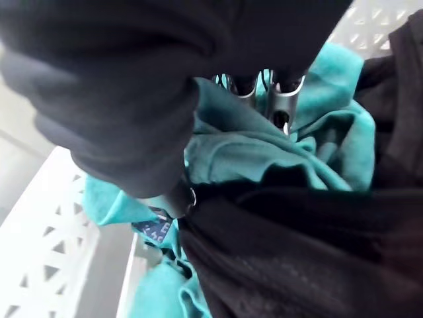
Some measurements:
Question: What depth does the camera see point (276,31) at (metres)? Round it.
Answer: 0.06 m.

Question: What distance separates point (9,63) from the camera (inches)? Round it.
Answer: Approximately 2 in.

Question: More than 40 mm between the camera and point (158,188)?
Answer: yep

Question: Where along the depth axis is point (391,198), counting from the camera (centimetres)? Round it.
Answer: The depth is 8 cm.

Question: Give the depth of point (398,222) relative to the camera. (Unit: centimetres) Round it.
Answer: Close to 7 cm.

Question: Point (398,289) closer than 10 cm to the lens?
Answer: yep

